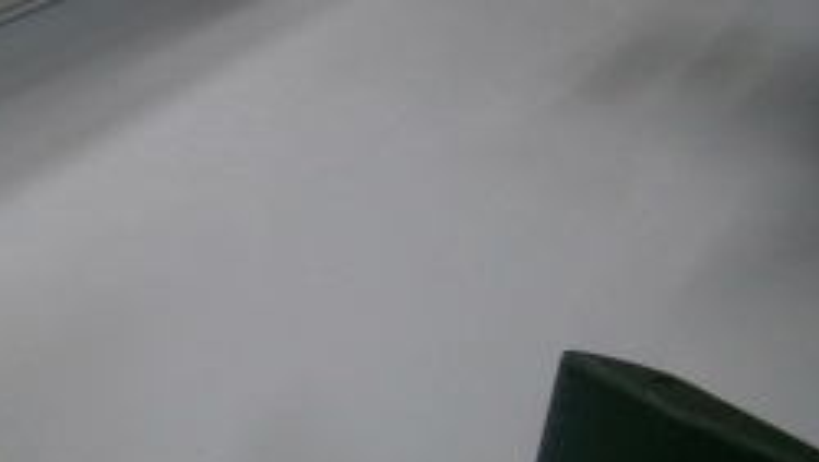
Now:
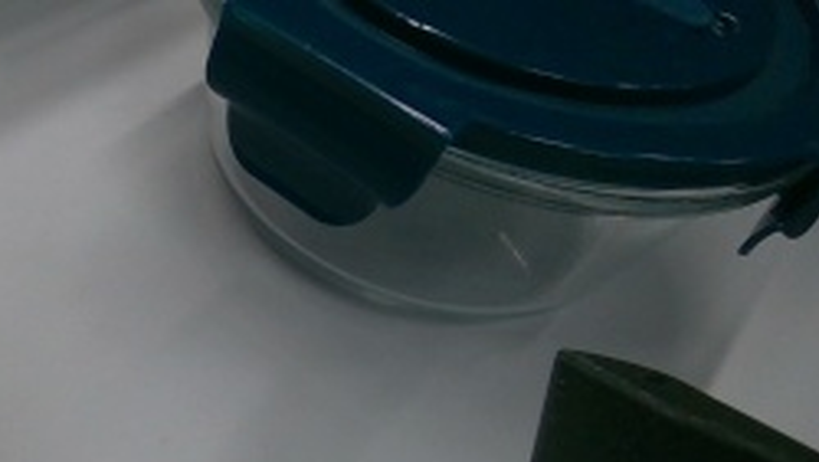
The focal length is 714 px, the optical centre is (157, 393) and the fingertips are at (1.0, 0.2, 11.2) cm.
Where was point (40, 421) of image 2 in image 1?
[82, 435]
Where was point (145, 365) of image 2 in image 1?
[181, 380]
